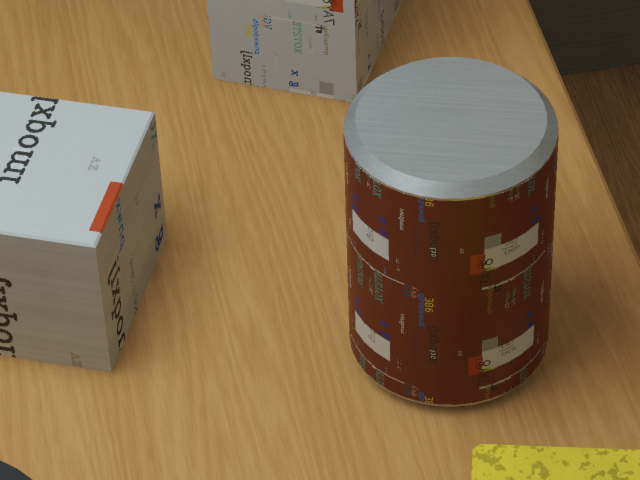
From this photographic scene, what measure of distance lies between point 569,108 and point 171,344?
0.21 meters

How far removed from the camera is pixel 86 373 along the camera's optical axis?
0.91m

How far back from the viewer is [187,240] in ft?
3.16

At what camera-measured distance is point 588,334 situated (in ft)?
3.01

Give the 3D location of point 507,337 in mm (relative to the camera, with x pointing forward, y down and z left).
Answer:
(872, 35, -67)

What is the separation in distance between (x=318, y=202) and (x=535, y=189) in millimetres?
161

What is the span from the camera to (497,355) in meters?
0.88

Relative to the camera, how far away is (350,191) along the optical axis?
0.85 m

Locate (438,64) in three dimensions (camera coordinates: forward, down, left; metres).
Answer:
(0.864, -0.062, -0.042)

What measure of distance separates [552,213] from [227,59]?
0.703 feet

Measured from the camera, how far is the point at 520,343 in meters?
0.88

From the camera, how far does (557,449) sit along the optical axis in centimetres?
84.1

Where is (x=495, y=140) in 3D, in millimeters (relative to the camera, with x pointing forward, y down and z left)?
(833, -34, -60)

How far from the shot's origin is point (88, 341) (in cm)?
90.2

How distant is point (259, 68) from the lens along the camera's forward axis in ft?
3.35

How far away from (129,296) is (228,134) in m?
0.11

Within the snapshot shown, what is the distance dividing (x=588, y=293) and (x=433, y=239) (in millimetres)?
122

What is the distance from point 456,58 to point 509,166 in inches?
2.36
